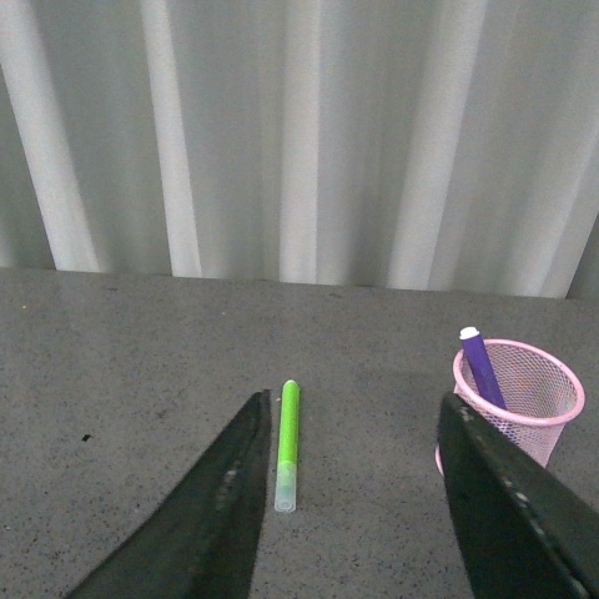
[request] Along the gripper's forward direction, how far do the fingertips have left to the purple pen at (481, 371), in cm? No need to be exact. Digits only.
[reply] 22
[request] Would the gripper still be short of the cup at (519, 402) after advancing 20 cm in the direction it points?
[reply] yes
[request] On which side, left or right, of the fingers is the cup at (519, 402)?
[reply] right
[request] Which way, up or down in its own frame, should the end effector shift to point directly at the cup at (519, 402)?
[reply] down
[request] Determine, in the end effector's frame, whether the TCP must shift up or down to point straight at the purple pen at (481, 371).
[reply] down
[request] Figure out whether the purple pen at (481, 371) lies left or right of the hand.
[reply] right
